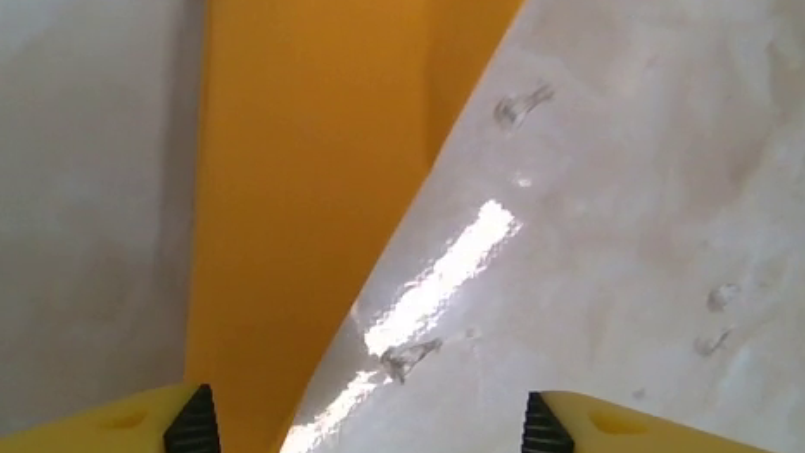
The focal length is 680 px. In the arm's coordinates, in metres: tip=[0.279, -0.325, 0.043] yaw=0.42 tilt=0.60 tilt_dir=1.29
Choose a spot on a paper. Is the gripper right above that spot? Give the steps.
Paper: at (342, 64)
Where the gripper would land: (306, 366)
Error right in the picture ≈ 0.006 m
Error up in the picture ≈ 0.052 m
Picture right, in the arm's axes = (cos(yaw), sin(yaw)) = (cos(0.42), sin(0.42)) = (0.913, 0.408)
Picture up, in the arm's axes = (-sin(yaw), cos(yaw)) = (-0.408, 0.913)
Move = error right × picture right + error up × picture up = 0.006 × (0.913, 0.408) + 0.052 × (-0.408, 0.913) = (-0.016, 0.050) m
New position = tip + move = (0.279, -0.325) + (-0.016, 0.050) = (0.263, -0.275) m
Distance to move = √((-0.016)² + 0.050²) = 0.052 m
Lined up (within 0.02 m)? 0.052 ≥ 0.02, so no
